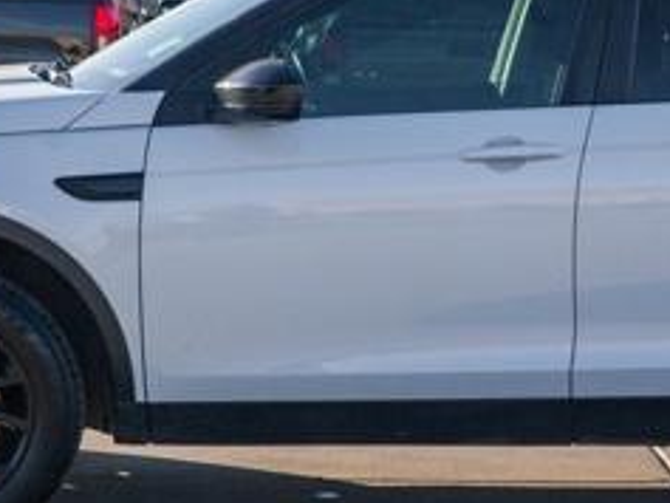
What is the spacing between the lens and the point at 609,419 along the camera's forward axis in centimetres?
738

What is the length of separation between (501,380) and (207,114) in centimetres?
112

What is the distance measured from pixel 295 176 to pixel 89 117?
610 millimetres

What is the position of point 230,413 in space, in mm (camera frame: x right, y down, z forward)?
(-295, 460, 7350)

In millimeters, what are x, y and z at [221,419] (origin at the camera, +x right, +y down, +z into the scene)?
(-319, 476, 7351)

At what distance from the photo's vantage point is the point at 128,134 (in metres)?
7.29

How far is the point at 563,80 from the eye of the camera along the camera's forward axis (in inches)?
291

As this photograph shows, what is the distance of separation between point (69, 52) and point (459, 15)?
6375 millimetres

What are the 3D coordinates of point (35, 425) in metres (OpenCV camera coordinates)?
(-0.84, 0.49, 7.33)

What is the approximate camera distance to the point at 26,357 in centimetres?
728

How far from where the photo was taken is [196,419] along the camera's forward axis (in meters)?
7.36

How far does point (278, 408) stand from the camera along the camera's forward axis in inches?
289

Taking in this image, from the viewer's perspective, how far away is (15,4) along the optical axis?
1355 cm

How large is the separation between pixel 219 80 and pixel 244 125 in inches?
6.2

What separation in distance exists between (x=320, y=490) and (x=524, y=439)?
1182 mm

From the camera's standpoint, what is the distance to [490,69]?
7402 mm

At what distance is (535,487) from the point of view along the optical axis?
850 cm

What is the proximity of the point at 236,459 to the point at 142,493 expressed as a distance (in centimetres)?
58
